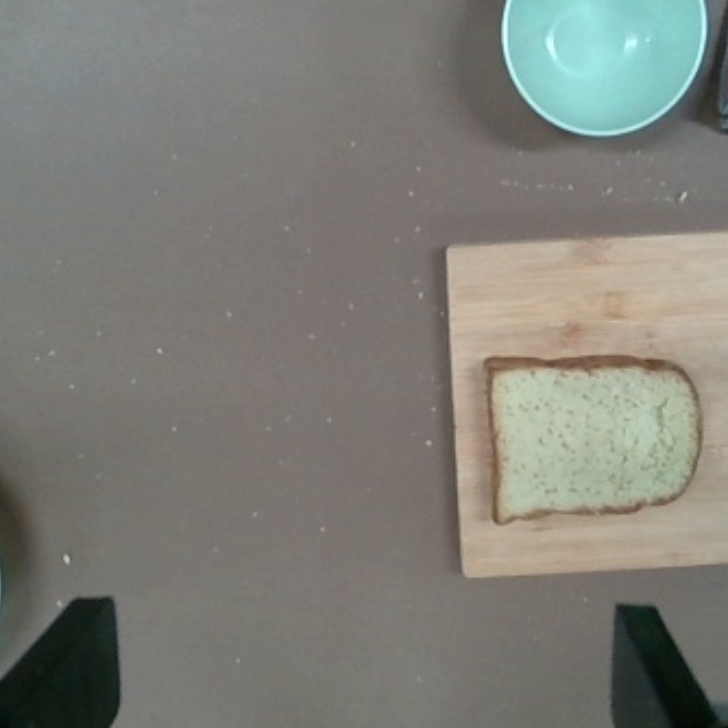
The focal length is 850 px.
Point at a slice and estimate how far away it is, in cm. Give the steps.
Pixel: (593, 434)
Edges: (494, 441), (701, 431)
Size in pixels = √((701 - 494)² + (441 - 431)²) = 207 px
Real size ≈ 13.8 cm
Depth = focal length × real size / size in pixels = 850 × 13.8 / 207 = 56.7 cm
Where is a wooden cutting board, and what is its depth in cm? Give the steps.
Pixel: (668, 297)
Edges: (691, 235), (709, 563)
Size in pixels = √((709 - 691)² + (563 - 235)²) = 328 px
Real size ≈ 23.5 cm
Depth = focal length × real size / size in pixels = 850 × 23.5 / 328 = 60.9 cm
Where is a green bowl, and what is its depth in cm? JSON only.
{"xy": [604, 25], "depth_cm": 52.5}
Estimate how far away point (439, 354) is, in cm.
58.1
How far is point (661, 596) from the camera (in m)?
0.619
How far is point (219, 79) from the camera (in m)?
0.542
